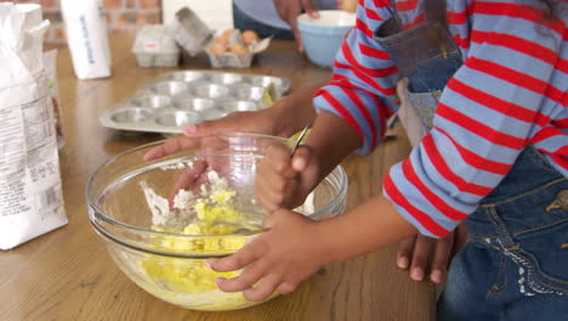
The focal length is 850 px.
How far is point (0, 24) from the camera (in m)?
0.84
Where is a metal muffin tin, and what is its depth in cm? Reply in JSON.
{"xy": [192, 100], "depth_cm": 123.9}
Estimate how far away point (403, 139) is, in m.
1.20
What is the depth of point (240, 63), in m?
1.48
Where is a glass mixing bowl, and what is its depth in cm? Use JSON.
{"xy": [191, 214], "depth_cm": 93.9}
